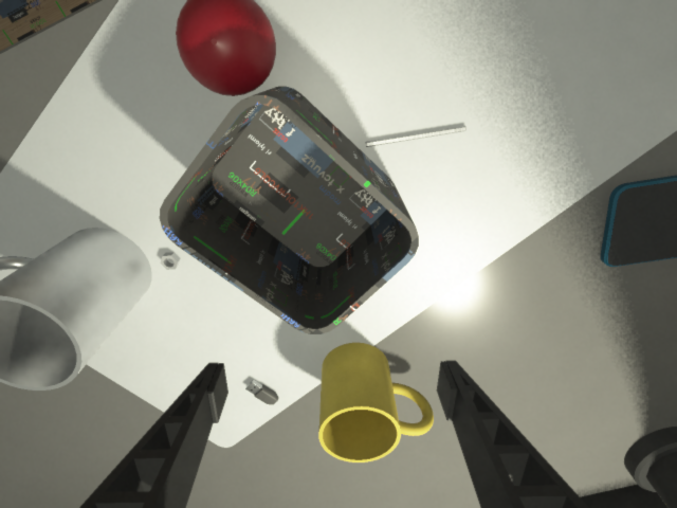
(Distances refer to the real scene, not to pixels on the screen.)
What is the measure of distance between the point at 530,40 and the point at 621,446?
449 mm

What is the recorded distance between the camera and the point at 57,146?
0.914 ft

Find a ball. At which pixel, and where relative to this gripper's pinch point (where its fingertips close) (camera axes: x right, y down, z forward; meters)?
(226, 44), offset (-0.057, -0.157, 0.060)

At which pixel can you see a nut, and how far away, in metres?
[167,262], 0.320 metres

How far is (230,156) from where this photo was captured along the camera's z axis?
11.01 inches

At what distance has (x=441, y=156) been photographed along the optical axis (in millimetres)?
284

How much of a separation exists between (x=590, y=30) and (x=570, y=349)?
10.83 inches

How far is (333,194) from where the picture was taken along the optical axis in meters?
0.293

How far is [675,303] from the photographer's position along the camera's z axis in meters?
0.345

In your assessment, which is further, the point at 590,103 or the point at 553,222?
the point at 553,222

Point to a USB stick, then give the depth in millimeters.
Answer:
[262, 393], 378 millimeters

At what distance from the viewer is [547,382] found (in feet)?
1.271

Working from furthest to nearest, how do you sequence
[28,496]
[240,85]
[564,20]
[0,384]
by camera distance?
[28,496]
[0,384]
[564,20]
[240,85]

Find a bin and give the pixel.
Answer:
(291,212)

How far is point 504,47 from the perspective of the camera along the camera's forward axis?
0.252 m

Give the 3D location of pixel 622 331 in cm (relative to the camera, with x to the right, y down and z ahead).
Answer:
(27.0, 7.4, 35.9)

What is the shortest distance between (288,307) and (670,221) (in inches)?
12.08

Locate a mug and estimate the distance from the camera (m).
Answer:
(364, 388), 0.310 m

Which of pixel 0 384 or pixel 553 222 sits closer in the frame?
pixel 553 222

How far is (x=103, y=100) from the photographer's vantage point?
0.265 meters

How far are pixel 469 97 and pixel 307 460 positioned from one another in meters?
0.411

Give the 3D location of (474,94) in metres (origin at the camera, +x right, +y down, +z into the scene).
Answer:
(0.095, -0.111, 0.265)
